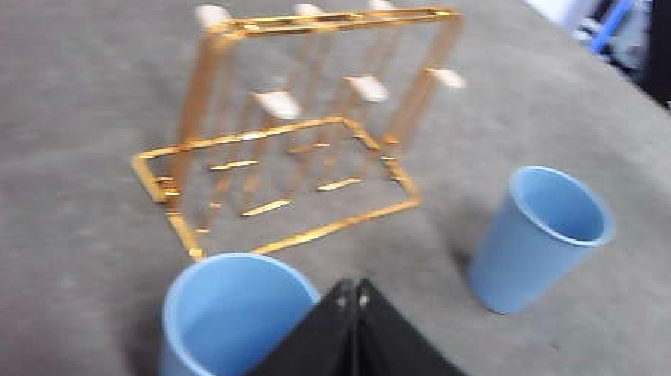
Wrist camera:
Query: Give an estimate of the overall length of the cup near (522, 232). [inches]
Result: about 4.9 inches
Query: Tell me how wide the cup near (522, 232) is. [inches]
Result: about 2.7 inches
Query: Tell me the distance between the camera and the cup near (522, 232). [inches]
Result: about 19.4 inches
